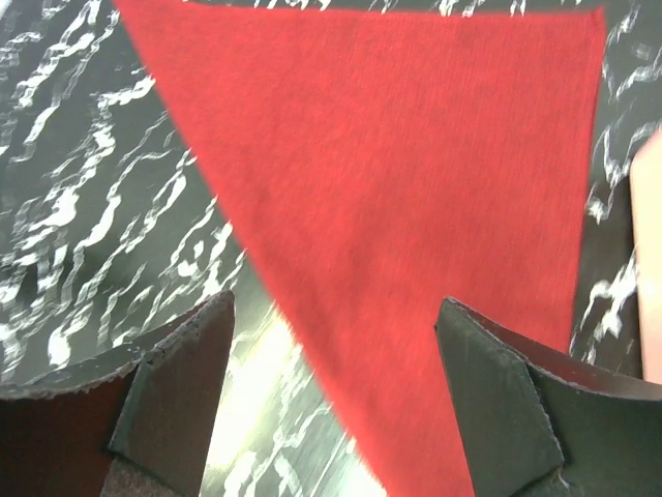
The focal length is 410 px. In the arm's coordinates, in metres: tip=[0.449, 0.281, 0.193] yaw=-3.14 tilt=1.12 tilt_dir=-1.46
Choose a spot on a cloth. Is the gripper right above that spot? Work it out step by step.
Cloth: at (394, 159)
Where the gripper would land: (382, 329)
Gap right in the image ≈ 0.015 m
Gap up in the image ≈ 0.138 m
Image right, in the arm's axes = (cos(yaw), sin(yaw)) = (cos(-3.14), sin(-3.14)) = (-1.000, -0.002)
Image up, in the arm's axes = (-sin(yaw), cos(yaw)) = (0.002, -1.000)
Move = gap right × image right + gap up × image up = 0.015 × (-1.000, -0.002) + 0.138 × (0.002, -1.000) = (-0.015, -0.138) m
Target = tip + move = (0.449, 0.281) + (-0.015, -0.138) = (0.434, 0.143) m
Length of the move = √((-0.015)² + (-0.138)²) = 0.139 m
Lined up (within 0.02 m)? 0.139 ≥ 0.02, so no
